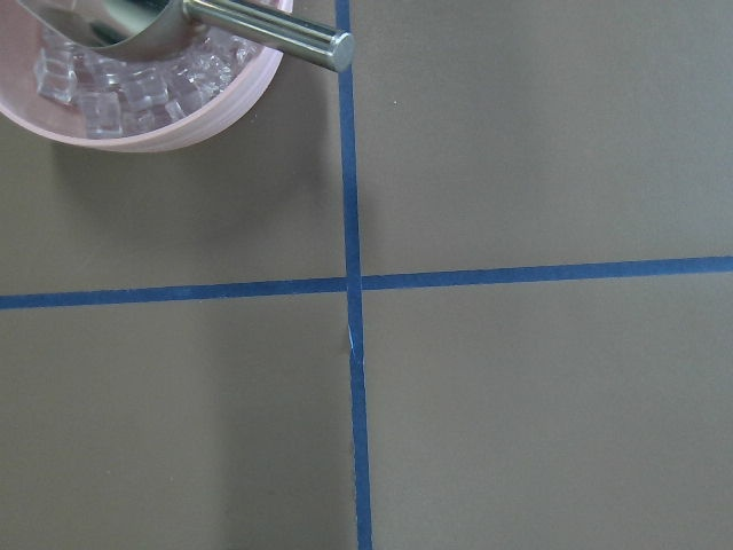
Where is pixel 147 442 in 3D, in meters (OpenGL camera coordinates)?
(-0.154, -0.118, -0.369)

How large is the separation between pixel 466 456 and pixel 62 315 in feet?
0.985

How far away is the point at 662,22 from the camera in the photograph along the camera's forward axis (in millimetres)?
357

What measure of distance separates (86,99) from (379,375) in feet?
0.857

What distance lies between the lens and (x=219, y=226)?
1.227 ft

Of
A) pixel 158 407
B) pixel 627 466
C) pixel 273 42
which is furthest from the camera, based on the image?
pixel 158 407

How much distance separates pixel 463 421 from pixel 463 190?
6.09 inches

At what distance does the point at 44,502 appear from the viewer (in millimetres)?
372

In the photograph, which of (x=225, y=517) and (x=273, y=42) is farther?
(x=225, y=517)

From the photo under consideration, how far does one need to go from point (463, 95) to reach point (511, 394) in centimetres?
20.5

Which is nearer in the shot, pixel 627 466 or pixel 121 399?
pixel 627 466

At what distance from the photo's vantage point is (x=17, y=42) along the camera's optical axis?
0.334m

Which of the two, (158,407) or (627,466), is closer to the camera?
(627,466)

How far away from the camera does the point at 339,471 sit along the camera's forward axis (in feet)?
1.171

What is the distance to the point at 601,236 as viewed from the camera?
352mm

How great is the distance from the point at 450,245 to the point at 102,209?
250mm

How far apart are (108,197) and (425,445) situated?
0.284m

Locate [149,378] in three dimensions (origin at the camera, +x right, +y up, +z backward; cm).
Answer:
(-15.3, -7.4, -37.2)

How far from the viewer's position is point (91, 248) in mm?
381

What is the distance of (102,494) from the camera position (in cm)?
36.9

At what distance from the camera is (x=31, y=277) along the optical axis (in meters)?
0.384

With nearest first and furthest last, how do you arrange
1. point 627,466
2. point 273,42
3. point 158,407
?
point 273,42
point 627,466
point 158,407

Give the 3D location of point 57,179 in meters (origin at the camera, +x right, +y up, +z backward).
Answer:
(-0.227, 0.069, -0.387)
